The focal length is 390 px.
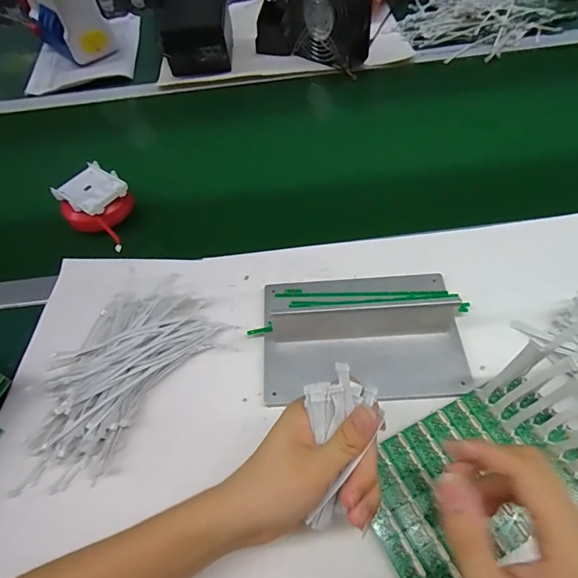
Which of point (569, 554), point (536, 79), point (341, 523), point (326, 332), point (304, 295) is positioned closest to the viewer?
point (569, 554)

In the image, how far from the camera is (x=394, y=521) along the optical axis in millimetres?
296

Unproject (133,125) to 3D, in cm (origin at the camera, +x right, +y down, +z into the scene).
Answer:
(-38.2, -39.9, 98.2)

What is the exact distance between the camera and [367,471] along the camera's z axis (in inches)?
9.63

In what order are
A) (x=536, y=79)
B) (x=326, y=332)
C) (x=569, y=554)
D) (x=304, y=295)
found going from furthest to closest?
(x=536, y=79)
(x=304, y=295)
(x=326, y=332)
(x=569, y=554)

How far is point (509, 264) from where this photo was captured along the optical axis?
45.2 cm

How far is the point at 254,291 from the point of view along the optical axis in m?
0.452

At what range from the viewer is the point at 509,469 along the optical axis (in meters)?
0.219

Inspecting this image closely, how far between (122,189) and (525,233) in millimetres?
491

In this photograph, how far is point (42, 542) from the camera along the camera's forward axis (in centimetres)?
32.3

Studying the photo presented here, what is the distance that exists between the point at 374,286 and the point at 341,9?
19.85 inches

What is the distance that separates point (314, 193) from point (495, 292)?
351 millimetres

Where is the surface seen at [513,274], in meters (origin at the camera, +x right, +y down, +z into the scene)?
(0.260, -0.016, 0.447)

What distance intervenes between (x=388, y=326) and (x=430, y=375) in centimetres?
6.3

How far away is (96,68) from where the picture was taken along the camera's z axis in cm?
81.7

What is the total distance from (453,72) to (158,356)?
73.9cm

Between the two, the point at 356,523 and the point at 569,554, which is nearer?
the point at 569,554

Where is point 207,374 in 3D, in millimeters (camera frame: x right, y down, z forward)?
(-82, 88, 388)

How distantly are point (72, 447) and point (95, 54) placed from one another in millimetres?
787

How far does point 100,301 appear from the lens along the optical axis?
43.4cm

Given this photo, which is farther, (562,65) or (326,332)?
(562,65)

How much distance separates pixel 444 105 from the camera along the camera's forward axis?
0.782m

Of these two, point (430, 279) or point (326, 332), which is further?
point (430, 279)
